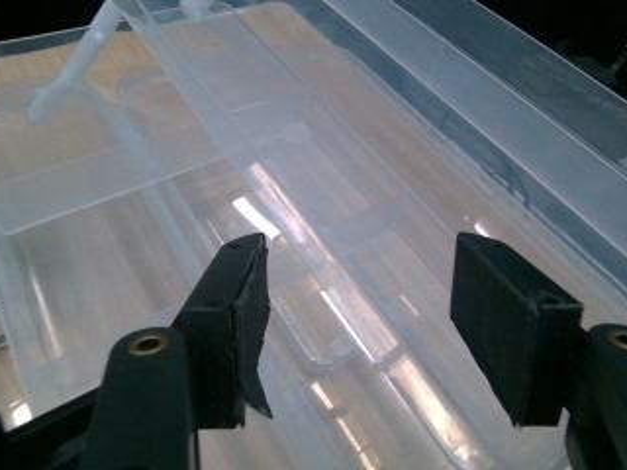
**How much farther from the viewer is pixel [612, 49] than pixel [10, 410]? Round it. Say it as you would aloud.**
one hundred forty-five centimetres

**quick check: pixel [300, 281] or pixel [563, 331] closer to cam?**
pixel [563, 331]

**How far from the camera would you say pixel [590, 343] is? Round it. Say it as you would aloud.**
seven centimetres

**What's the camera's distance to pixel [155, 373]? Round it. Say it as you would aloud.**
six centimetres

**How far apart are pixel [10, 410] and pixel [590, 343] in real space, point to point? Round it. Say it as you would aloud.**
twenty-nine centimetres

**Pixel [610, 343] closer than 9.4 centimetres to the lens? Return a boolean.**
true

